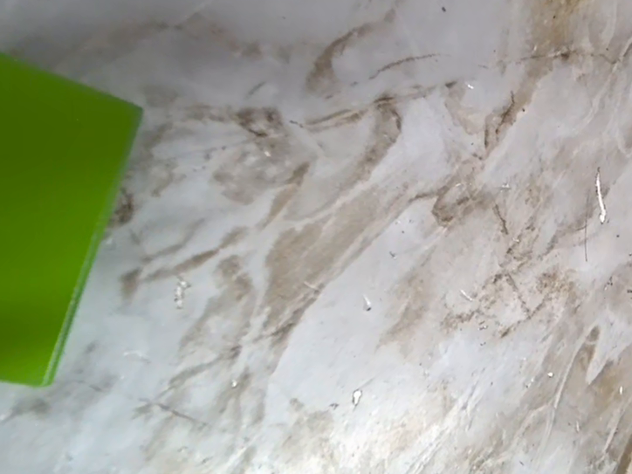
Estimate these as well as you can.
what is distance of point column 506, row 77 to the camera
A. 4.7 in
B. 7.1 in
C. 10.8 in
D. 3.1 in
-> B
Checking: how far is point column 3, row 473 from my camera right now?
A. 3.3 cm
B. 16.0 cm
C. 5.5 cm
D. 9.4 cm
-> B
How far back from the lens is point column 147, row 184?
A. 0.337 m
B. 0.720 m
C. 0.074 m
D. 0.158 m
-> D
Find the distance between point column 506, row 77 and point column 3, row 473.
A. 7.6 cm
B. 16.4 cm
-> B
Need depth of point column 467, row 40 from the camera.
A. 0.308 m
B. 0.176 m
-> B
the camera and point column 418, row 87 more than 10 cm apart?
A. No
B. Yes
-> B
